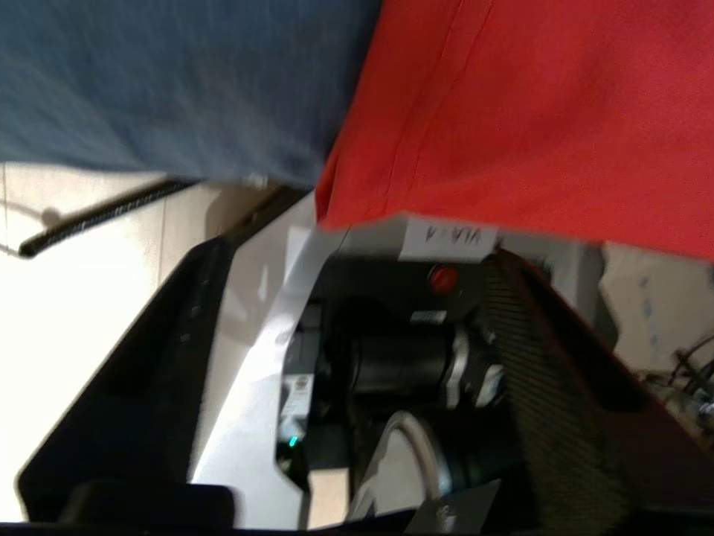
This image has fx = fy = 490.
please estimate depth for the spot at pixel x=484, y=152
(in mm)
About 138 mm.
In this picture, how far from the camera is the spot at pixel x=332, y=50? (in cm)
About 11.3 cm.
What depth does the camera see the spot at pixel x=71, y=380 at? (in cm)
About 71.1 cm.
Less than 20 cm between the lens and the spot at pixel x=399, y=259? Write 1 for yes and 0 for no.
0
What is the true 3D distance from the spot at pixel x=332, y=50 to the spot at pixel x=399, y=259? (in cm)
About 39.4 cm.
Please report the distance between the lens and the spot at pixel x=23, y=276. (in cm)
About 62.6 cm.
